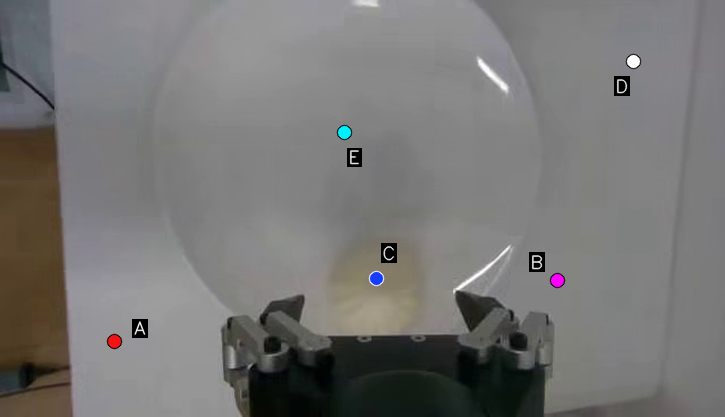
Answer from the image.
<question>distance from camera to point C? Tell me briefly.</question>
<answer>About 326 mm.</answer>
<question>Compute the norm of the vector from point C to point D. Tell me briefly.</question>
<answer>336 mm or so.</answer>
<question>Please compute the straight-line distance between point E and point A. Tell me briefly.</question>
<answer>Approximately 245 mm.</answer>
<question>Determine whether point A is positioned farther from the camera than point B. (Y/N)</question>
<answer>N</answer>
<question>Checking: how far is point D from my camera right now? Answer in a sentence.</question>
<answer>It's roughly 371 mm from the lens.</answer>
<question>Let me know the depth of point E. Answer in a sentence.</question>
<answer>Point E sits about 310 mm away.</answer>
